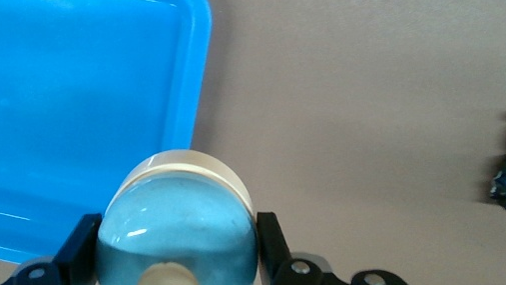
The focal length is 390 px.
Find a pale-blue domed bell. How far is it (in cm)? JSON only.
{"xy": [177, 241], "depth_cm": 12.2}
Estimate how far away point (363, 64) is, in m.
0.303
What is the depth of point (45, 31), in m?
0.314
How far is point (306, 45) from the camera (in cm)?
30.3
